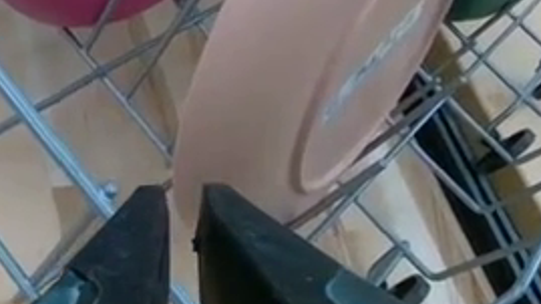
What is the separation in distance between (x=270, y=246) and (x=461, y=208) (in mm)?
415

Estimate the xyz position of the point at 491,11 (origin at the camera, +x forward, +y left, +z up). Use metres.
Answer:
(0.489, -0.148, 0.099)

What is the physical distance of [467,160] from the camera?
1.629 ft

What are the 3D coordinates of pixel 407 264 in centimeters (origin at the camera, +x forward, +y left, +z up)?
(42.9, -7.9, -6.7)

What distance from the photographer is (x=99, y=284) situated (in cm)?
6.8

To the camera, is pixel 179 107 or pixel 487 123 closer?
pixel 179 107

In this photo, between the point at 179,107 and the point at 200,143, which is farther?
the point at 179,107

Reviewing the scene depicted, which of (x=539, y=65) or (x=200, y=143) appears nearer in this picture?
(x=200, y=143)

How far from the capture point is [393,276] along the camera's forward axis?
1.373 ft

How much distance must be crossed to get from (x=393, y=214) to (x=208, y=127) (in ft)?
0.84

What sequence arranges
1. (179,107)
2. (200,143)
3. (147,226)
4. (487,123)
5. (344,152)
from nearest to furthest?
(147,226)
(200,143)
(344,152)
(179,107)
(487,123)

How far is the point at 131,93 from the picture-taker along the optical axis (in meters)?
0.36

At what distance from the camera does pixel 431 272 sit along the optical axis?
16.96 inches

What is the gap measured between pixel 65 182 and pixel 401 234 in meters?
0.22

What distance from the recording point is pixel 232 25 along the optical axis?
0.19 m

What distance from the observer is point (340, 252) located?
0.41 m

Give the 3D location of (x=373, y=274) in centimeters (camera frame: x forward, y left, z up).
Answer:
(41.0, -5.7, -7.1)

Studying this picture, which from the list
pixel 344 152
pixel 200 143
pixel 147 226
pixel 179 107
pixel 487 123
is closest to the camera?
pixel 147 226

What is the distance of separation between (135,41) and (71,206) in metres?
0.12

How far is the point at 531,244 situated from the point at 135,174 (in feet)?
0.88

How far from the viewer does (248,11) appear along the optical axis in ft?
0.63

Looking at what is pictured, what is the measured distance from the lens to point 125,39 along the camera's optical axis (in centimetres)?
39.0

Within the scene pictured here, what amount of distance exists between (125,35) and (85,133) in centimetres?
7.8
